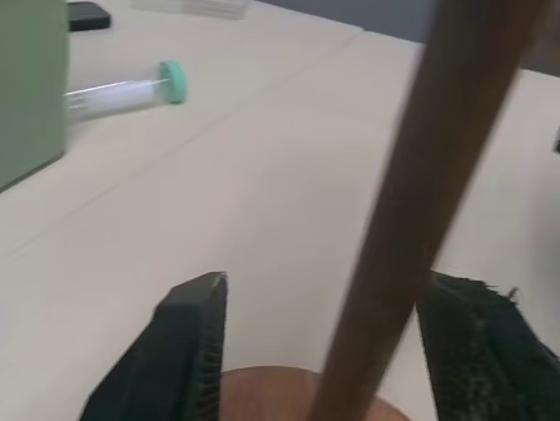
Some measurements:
Which object lies further away from the lens, point column 100, row 241 or the pole located at column 417, row 214?
Point column 100, row 241.
Which object lies further away from the lens, point column 469, row 128 or point column 93, row 214?
Point column 93, row 214.
Which object lies further away from the lens, point column 221, row 256 or point column 470, row 40?
Point column 221, row 256.
